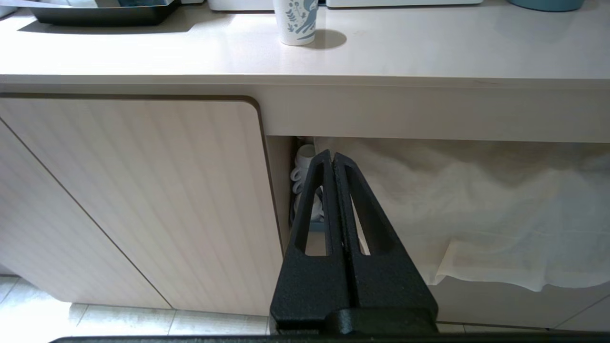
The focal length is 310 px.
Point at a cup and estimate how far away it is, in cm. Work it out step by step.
Location: (299, 27)
Edge pixels: (277, 22), (315, 22)
Size in the image = 315 - 277 = 38 px
Physical size: about 5.4 cm
Depth = focal length * physical size / size in the image = 310 * 5.4 / 38 = 44.1 cm
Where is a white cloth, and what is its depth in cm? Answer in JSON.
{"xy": [496, 205], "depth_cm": 68.8}
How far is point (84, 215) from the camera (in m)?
0.67
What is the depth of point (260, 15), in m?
0.56
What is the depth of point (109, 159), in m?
0.53
